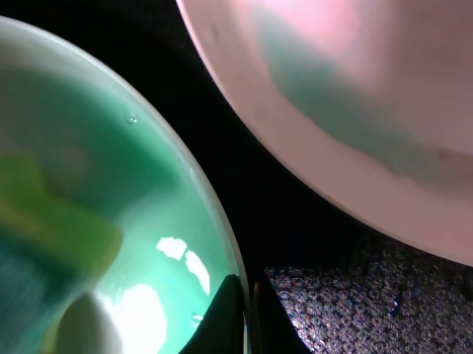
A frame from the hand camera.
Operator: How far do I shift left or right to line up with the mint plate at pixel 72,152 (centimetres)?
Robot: 5.7 centimetres to the left, roughly.
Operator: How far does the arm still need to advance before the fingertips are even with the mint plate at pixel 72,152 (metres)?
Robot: Approx. 0.032 metres.
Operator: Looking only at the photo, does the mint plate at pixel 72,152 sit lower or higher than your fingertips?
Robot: The mint plate at pixel 72,152 is higher in the photo.
